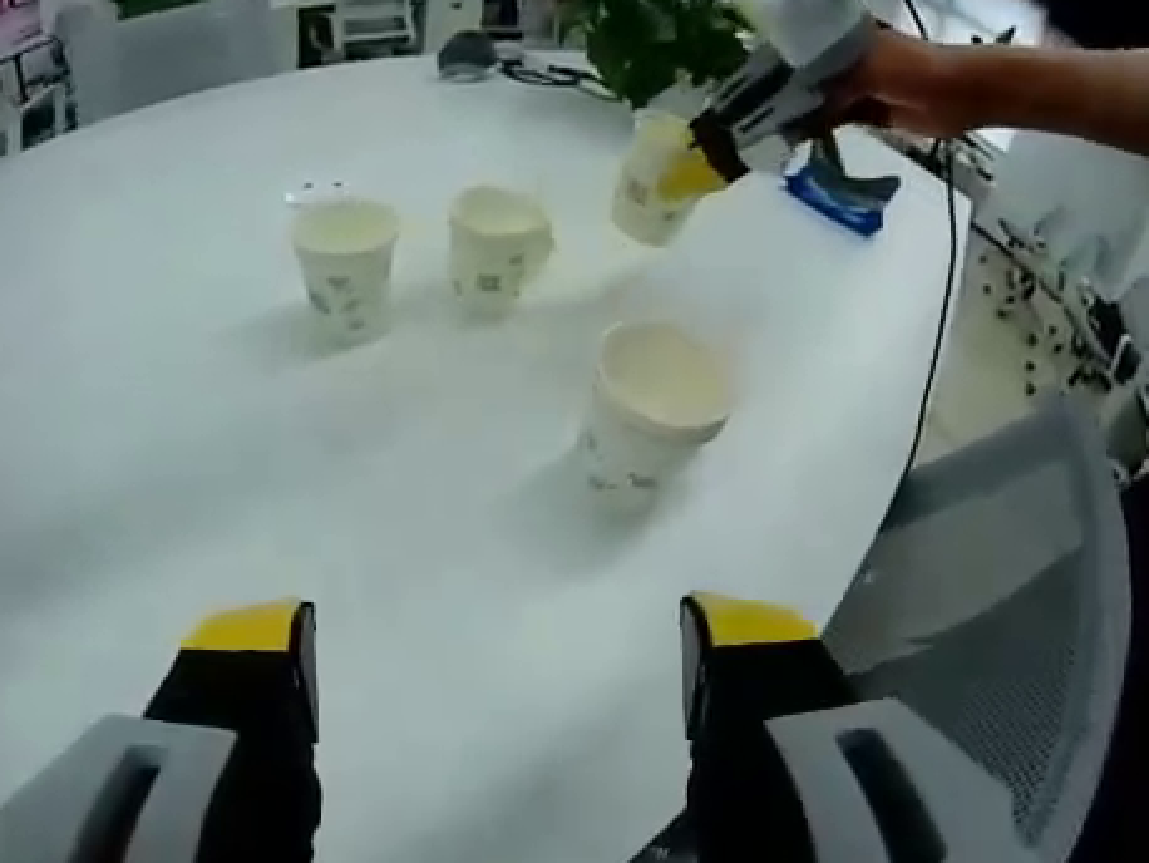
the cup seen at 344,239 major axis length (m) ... 0.10
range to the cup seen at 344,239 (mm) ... 336
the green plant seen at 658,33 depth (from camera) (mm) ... 660
